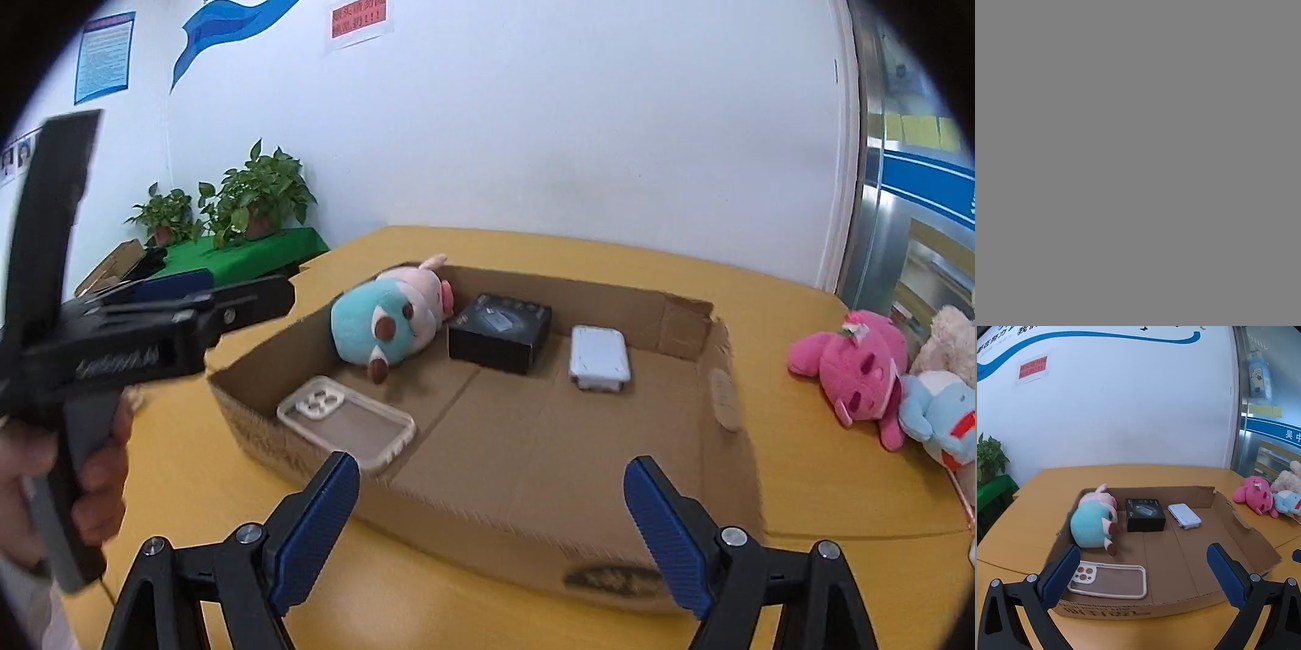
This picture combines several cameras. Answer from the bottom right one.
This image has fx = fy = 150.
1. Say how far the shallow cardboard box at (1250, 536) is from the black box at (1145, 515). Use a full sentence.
The 3D distance between the shallow cardboard box at (1250, 536) and the black box at (1145, 515) comes to 28.6cm.
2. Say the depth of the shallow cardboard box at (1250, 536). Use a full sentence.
The shallow cardboard box at (1250, 536) lies at roughly 31.7cm from the camera.
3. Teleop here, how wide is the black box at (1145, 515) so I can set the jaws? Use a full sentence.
The width across the black box at (1145, 515) works out to 10.0cm.
